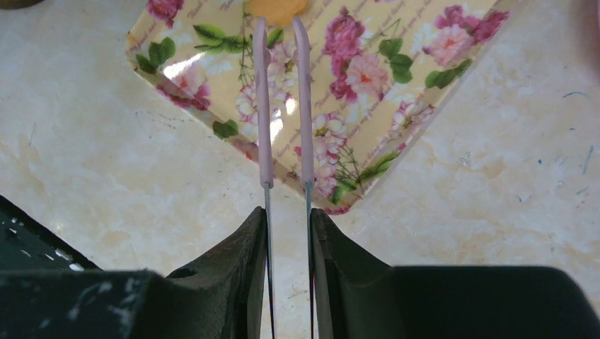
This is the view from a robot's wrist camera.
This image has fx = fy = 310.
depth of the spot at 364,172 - 24.3 cm
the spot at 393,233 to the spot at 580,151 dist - 16.5 cm
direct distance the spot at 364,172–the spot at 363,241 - 5.9 cm
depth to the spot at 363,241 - 25.5 cm
